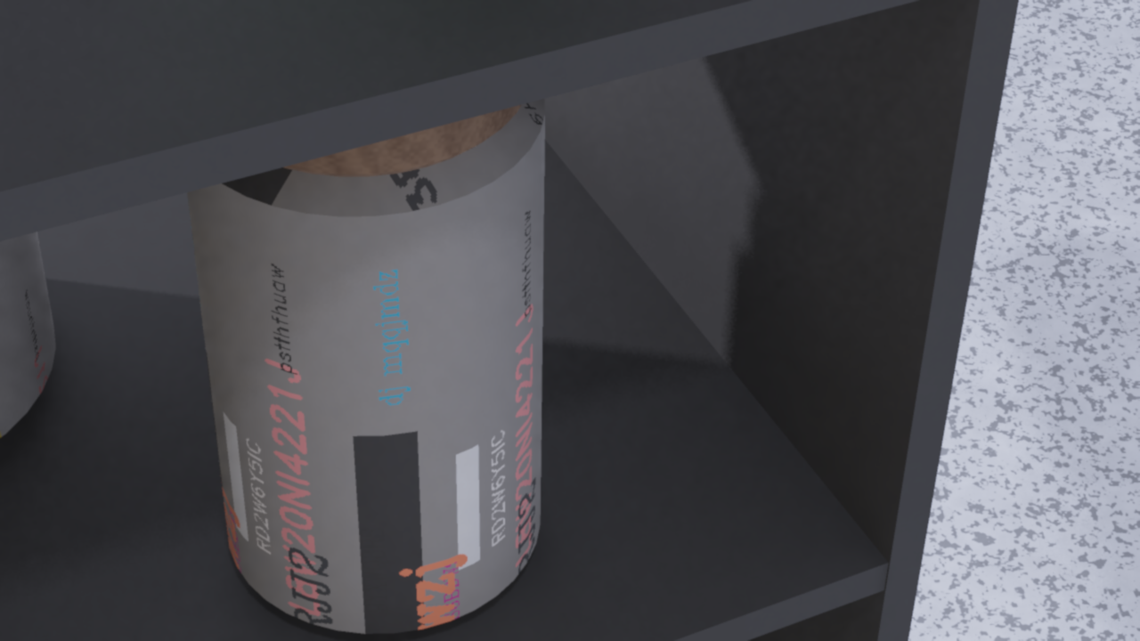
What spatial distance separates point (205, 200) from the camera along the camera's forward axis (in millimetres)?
391

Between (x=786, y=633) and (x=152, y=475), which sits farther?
(x=786, y=633)

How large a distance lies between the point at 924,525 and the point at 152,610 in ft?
0.530

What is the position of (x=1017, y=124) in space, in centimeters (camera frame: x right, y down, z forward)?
(48.8, -21.4, 241.8)

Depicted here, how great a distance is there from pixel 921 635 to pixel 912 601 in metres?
1.400

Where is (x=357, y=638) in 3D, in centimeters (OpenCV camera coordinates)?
(-4.3, 6.5, 45.1)

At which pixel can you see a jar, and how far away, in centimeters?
[380,370], 39.9 centimeters

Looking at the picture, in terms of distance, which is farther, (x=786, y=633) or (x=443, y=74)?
(x=786, y=633)

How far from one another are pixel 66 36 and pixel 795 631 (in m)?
0.252

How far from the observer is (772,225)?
47.6cm

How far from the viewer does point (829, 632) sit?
1.662 ft

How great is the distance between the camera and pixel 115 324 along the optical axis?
525 mm

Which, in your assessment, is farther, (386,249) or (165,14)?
(386,249)

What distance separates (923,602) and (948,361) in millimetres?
1477

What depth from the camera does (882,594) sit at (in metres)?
0.477

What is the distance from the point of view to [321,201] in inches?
14.82

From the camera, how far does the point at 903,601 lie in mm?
480

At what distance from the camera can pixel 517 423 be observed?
42.9 cm
